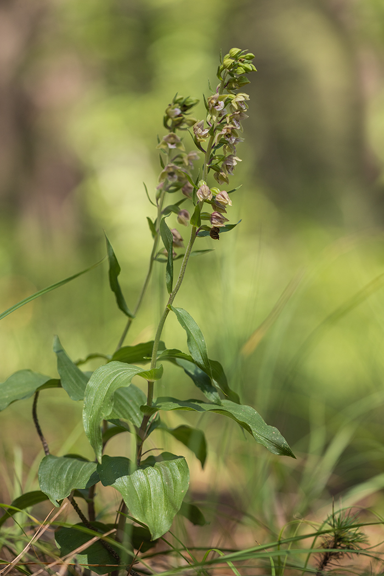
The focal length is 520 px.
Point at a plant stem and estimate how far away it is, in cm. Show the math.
Position in the image: (159, 336)
Opposite edges: (138, 464), (193, 226)
Span in the image = √((193 - 138)² + (464 - 226)²) = 244 px
True span ≈ 16.6 cm
Depth = focal length × true span / span in the image = 520 × 16.6 / 244 = 35.4 cm
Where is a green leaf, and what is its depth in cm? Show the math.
Position in the image: (236, 415)
Opposite edges: (141, 406), (292, 452)
Span in the image = √((292 - 141)² + (452 - 406)²) = 158 px
True span ≈ 10.4 cm
Depth = focal length × true span / span in the image = 520 × 10.4 / 158 = 34.2 cm
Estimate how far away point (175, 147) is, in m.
0.42
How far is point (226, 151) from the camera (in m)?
0.37
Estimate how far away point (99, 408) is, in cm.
31.4
